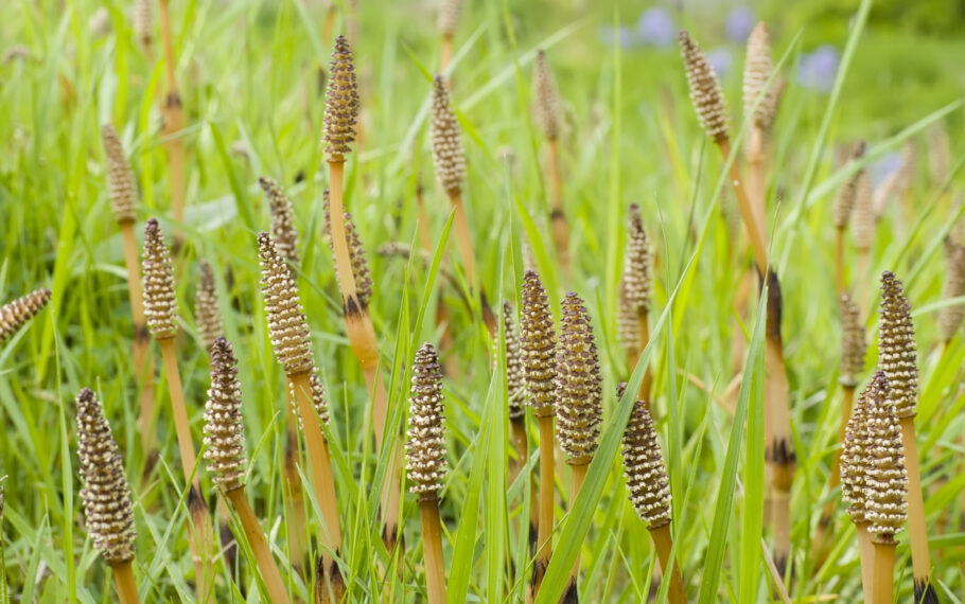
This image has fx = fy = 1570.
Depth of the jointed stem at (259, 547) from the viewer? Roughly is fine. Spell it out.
Thirty-four centimetres
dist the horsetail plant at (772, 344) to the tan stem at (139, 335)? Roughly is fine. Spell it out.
Nineteen centimetres
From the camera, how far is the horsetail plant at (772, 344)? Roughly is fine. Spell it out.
Forty-three centimetres
